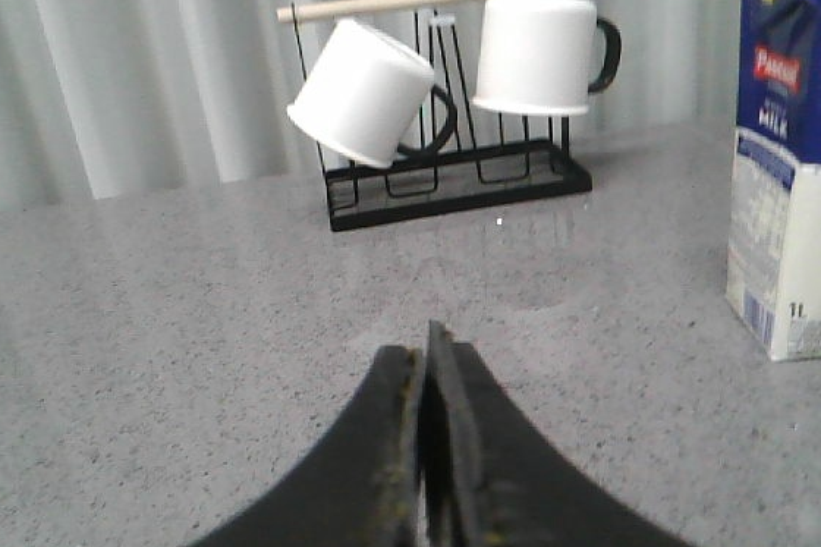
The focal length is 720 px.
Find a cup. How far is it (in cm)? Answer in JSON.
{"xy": [365, 90], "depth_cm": 53.4}
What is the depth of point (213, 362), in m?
0.441
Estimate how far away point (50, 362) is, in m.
0.466
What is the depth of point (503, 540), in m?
0.064
